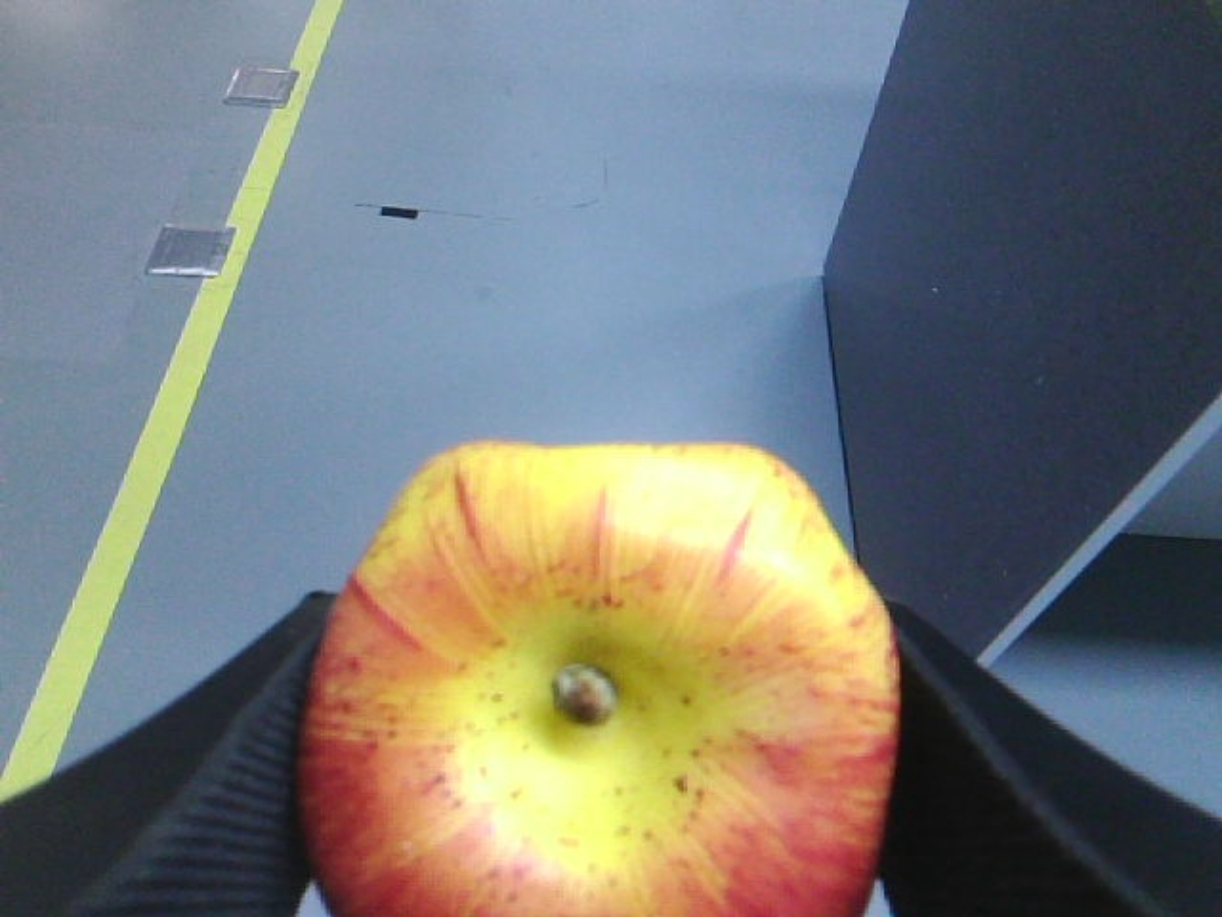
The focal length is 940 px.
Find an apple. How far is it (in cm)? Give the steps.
Position in the image: (604, 688)
Edges: (312, 680), (896, 680)
Span in the image = 896 - 312 = 584 px
True span ≈ 6.1 cm
Depth = focal length × true span / span in the image = 940 × 6.1 / 584 = 9.8 cm
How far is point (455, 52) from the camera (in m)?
1.887
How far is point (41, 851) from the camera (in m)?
0.068
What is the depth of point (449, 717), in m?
0.096
